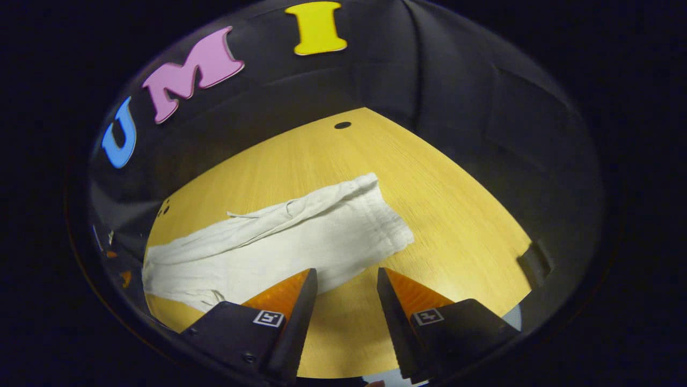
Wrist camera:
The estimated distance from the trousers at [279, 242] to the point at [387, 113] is 0.673 metres.
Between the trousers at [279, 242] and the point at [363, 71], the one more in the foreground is the trousers at [279, 242].
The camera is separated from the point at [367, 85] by 0.513 metres.
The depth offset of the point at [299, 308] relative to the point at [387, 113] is -0.548 metres.
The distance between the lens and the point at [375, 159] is 0.361 metres.
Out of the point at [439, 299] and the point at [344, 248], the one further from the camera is the point at [344, 248].
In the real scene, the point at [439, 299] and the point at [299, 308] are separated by 0.083 metres, point to point.
